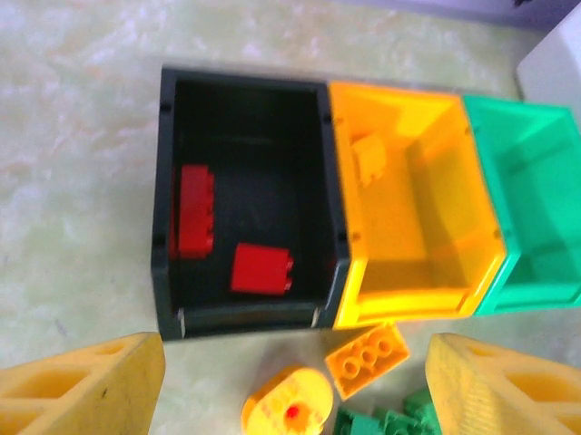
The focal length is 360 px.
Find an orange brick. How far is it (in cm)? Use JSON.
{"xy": [368, 358], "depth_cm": 27.3}
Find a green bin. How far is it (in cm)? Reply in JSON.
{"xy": [536, 199], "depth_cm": 35.5}
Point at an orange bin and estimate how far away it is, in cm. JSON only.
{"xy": [408, 299], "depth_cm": 26.8}
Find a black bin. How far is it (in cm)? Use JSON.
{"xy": [163, 227], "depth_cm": 20.7}
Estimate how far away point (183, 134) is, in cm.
30.5
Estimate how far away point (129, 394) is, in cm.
7.3
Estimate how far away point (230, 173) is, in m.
0.309
